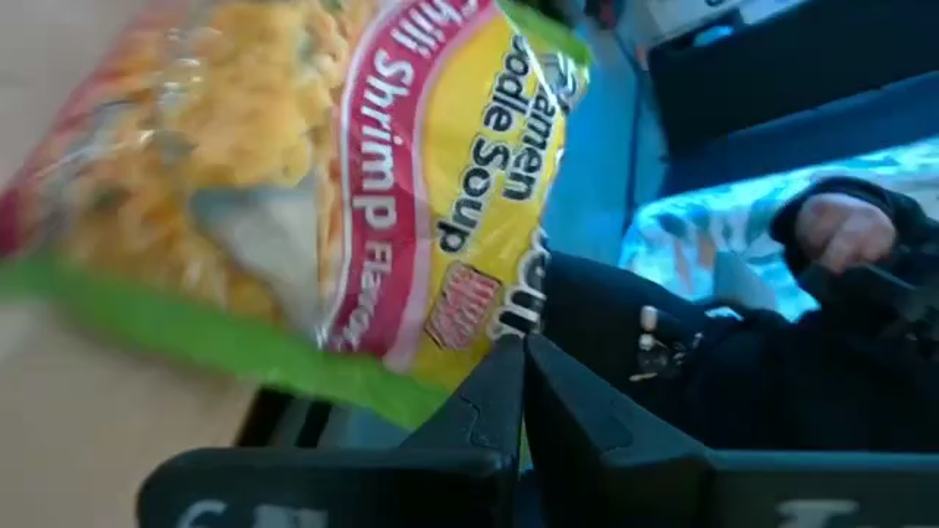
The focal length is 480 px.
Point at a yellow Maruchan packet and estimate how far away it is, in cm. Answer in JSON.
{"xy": [288, 173], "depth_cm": 9.8}
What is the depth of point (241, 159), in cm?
9.5
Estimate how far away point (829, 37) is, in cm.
229.5
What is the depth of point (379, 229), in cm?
10.7
